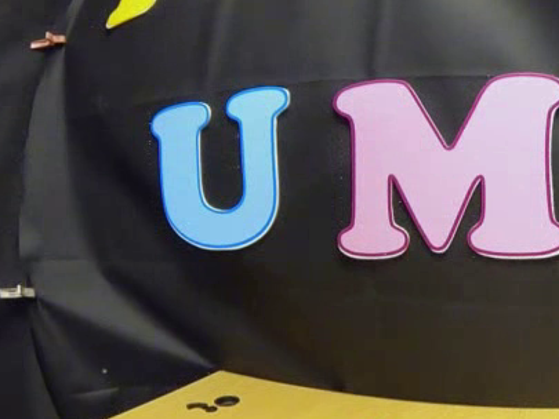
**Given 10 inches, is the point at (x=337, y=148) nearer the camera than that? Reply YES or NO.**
NO.

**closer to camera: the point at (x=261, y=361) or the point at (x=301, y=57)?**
point at (x=301, y=57)

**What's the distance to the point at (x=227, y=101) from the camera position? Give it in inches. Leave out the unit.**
31

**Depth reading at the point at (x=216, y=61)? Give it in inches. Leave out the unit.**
32

